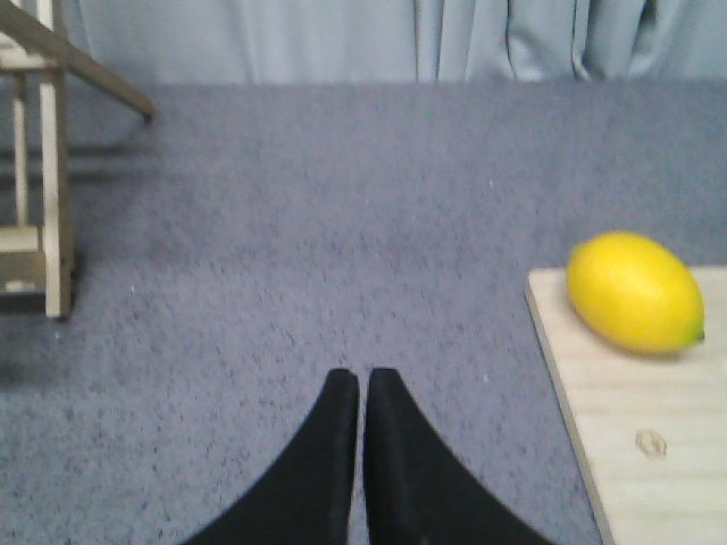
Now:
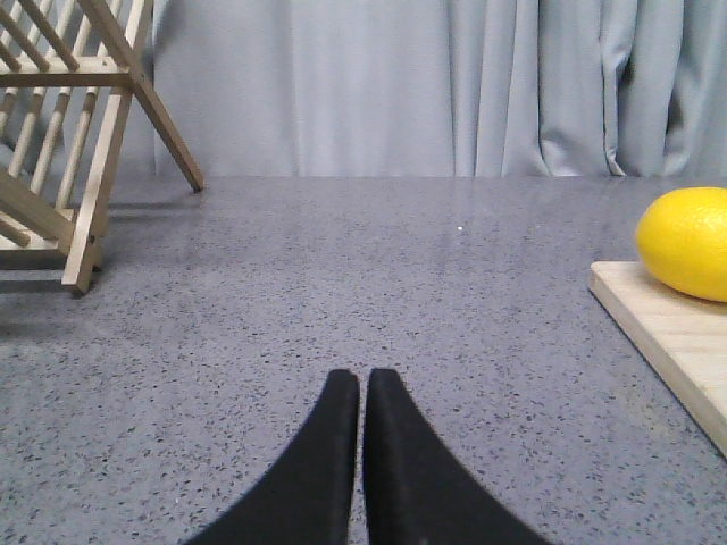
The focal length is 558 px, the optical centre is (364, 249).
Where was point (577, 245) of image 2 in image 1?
[526, 219]
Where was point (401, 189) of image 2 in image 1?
[362, 110]
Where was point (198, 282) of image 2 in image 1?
[172, 291]
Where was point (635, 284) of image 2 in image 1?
[561, 310]
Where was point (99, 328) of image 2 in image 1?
[93, 369]
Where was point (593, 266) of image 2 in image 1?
[530, 276]
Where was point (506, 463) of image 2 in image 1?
hidden
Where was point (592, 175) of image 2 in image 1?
[556, 78]
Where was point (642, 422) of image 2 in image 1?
[541, 478]
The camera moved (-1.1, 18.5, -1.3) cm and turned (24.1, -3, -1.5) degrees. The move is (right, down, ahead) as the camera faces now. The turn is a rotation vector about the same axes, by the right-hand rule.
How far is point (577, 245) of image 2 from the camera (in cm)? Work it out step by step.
Match in image 1: (526, 219)
Lens distortion: small
With the camera's turn undone = (526, 219) rotated by (-24.1, 3, 1.5) degrees = (569, 470)
Parallax in y = 470 - 245 = 225 px
Pixels from centre = 470 - 249 = 221 px
Depth = (focal length * move down - pixels from centre * move ahead) / parallax = (558 * 18.5 - 221 * (-1.3)) / 225 = (10323 - (-287.3)) / 225 = 10610.3 / 225 = 47.2 cm
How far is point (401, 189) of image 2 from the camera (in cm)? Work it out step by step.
Match in image 1: (362, 110)
Lens distortion: small
With the camera's turn undone = (362, 110) rotated by (-24.1, 3, 1.5) degrees = (392, 349)
Parallax in y = 349 - 189 = 160 px
Pixels from centre = 349 - 249 = 100 px
Depth = (focal length * move down - pixels from centre * move ahead) / parallax = (558 * 18.5 - 100 * (-1.3)) / 160 = (10323 - (-130)) / 160 = 10453 / 160 = 65.3 cm
